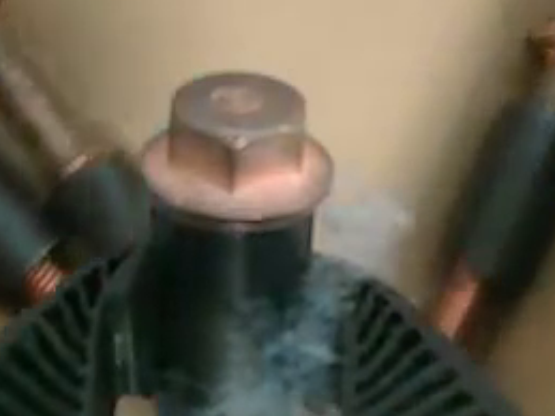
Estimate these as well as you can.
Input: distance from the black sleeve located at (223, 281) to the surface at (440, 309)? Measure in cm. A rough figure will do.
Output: 10 cm.
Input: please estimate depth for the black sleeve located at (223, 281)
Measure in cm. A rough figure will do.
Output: 11 cm.
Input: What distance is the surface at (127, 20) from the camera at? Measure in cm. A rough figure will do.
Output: 21 cm.
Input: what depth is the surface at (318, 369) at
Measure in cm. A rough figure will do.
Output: 11 cm.
